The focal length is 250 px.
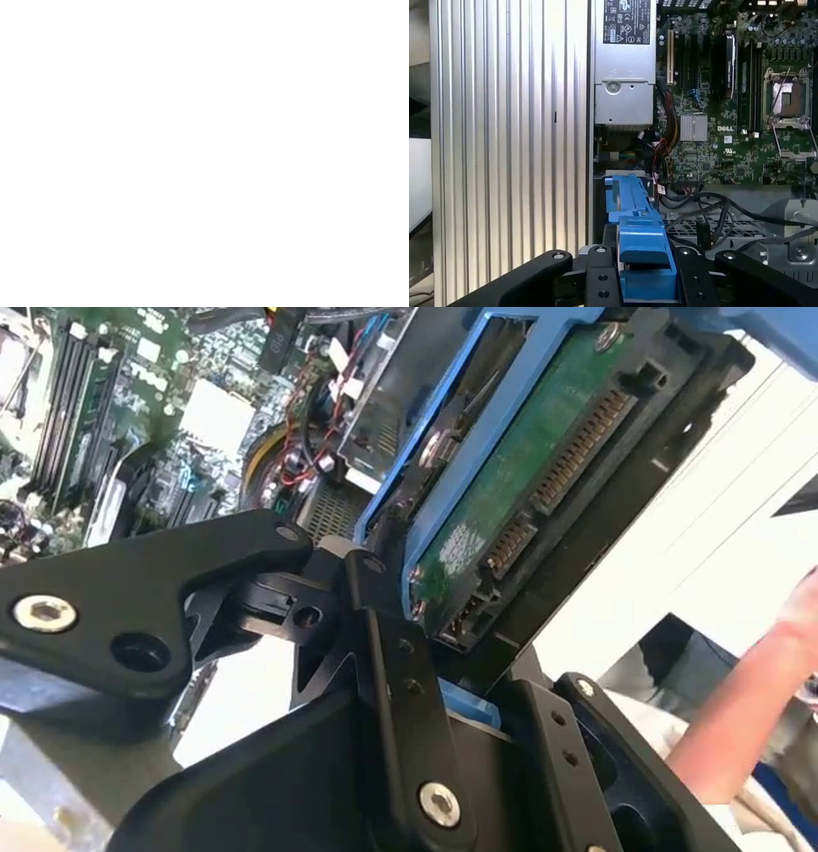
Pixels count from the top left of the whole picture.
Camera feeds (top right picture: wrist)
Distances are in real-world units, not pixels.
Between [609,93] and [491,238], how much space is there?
36.3 centimetres

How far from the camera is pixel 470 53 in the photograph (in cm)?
46.1

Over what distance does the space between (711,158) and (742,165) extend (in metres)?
0.056

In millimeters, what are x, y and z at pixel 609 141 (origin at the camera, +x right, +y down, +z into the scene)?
(-6, -23, 377)

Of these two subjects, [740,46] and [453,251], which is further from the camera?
[453,251]

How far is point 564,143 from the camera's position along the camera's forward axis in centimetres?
46.4

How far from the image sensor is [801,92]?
1.384 ft

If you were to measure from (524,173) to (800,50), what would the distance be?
1.720 ft

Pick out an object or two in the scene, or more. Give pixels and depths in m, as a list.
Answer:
- blue bracket (640, 246): 0.104 m

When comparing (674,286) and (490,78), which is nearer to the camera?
(674,286)

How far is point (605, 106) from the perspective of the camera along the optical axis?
0.282m

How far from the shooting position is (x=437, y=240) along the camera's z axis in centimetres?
47.1

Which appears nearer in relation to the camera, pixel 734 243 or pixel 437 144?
pixel 734 243

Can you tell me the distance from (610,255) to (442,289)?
529mm

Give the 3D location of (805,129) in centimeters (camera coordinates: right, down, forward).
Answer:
(32.2, -4.6, 42.1)

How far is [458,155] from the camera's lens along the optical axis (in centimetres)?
47.5

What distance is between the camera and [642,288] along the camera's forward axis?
0.099 m

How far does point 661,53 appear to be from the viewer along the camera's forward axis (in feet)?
1.388
